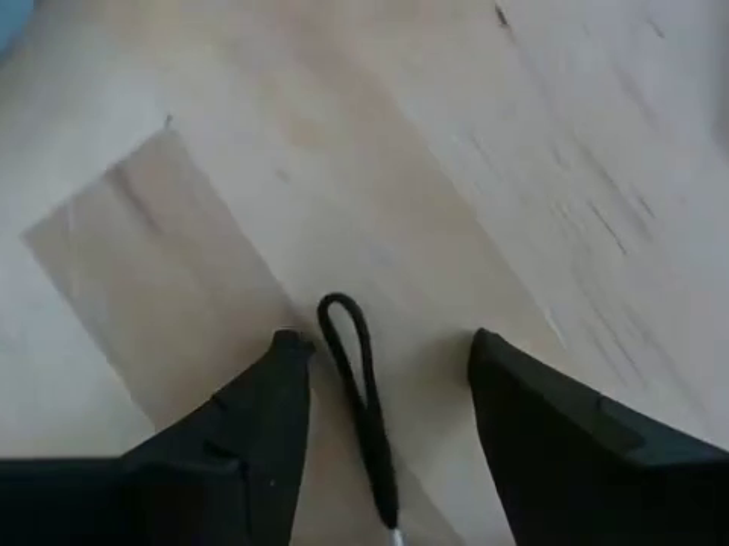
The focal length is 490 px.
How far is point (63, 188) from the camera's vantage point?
4.30 inches

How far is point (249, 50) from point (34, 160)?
2.17 inches

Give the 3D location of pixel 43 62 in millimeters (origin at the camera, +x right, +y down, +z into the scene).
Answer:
(-73, -48, 108)

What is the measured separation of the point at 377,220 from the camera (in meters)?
0.109

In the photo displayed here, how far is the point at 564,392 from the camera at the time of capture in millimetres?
77

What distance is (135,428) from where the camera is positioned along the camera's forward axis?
0.112 meters

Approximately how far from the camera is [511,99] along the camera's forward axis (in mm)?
107

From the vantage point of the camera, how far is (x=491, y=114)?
10.7cm

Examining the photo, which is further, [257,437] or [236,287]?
[236,287]

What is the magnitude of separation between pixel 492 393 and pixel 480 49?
0.072 metres

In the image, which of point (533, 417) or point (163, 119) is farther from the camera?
point (163, 119)

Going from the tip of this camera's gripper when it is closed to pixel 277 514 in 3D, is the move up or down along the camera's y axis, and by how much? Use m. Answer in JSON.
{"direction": "down", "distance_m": 0.018}

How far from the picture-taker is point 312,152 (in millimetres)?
108

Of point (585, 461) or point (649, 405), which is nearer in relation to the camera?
point (585, 461)

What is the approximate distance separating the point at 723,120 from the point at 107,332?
0.143m

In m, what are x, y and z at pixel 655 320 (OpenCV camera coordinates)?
(0.063, 0.010, 0.108)

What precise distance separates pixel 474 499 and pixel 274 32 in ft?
0.371

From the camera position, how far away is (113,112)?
0.356 ft

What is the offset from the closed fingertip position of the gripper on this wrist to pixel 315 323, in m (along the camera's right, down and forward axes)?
(-0.018, -0.007, 0.000)

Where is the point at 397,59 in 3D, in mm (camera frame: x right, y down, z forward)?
(7, -46, 107)

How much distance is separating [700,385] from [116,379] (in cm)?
13.1

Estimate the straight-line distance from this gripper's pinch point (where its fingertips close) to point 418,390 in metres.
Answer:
0.009

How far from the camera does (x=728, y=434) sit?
109mm

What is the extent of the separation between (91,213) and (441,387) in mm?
88

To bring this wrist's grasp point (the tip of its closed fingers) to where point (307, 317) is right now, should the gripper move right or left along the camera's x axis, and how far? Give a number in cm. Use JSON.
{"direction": "left", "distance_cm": 2.0}
